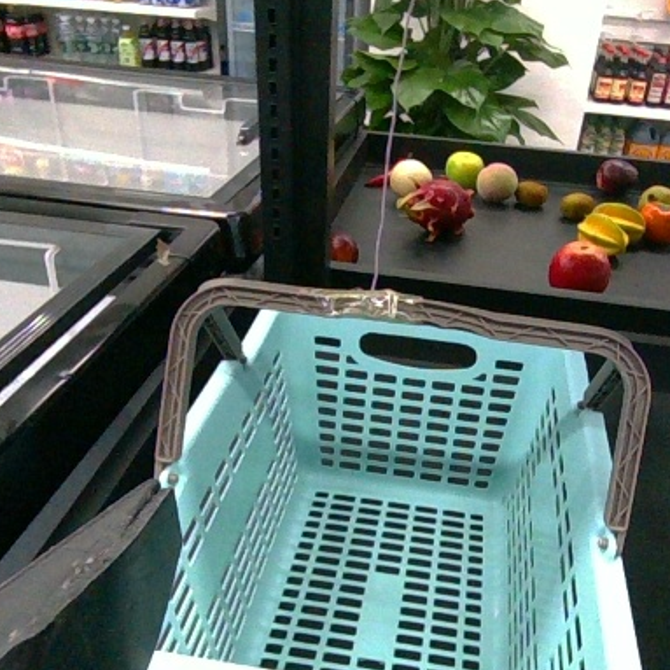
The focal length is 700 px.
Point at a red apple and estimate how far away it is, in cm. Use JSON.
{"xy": [579, 265], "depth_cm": 111.4}
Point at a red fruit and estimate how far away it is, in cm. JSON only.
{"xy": [439, 205], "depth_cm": 125.9}
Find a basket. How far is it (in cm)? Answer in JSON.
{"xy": [397, 614], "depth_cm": 61.4}
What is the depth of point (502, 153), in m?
1.615
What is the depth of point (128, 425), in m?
0.691
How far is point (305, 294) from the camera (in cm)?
41.7
